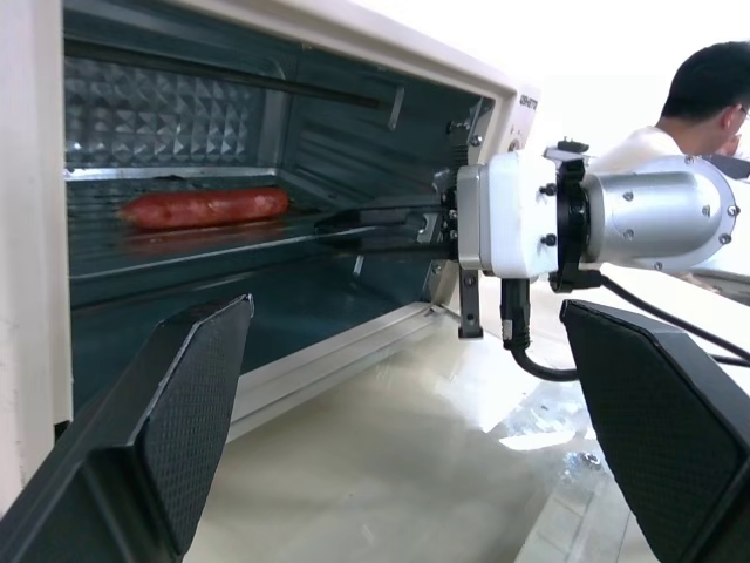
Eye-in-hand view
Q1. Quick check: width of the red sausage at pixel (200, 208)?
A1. Roughly 0.025 metres.

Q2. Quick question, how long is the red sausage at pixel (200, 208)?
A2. 0.116 metres.

